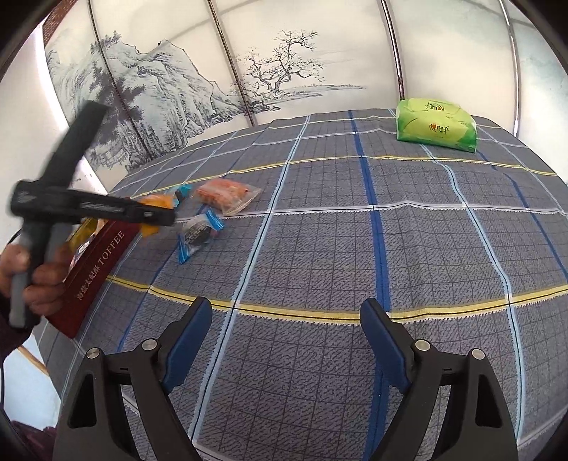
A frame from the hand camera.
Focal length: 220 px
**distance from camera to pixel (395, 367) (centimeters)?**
About 6.4 cm.

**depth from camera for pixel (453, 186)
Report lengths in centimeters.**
About 18.1 cm.

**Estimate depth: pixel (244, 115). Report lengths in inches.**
About 25.2 in.

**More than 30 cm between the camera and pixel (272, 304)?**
No.

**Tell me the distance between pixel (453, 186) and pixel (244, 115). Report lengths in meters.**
About 0.665 m.

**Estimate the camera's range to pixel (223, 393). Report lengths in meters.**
About 0.107 m.

